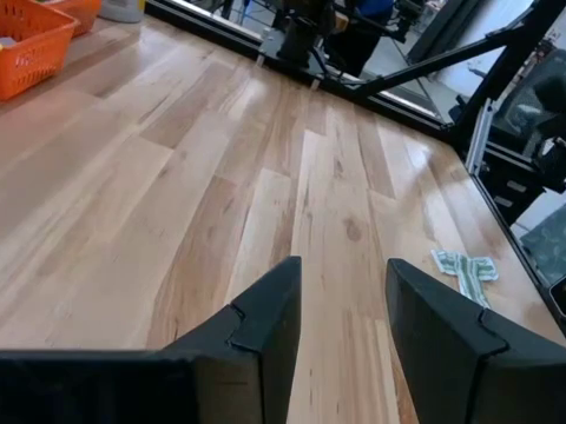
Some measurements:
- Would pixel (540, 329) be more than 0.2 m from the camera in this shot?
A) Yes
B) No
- A) Yes
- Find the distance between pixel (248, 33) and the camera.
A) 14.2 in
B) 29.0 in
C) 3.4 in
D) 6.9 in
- B) 29.0 in
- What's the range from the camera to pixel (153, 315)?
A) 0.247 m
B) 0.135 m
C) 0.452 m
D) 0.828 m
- A) 0.247 m
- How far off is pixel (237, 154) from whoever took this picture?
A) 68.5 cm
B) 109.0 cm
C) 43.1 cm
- C) 43.1 cm
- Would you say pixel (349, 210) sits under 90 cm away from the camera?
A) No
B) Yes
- B) Yes
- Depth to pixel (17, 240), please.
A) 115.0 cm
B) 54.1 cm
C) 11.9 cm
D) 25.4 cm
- D) 25.4 cm
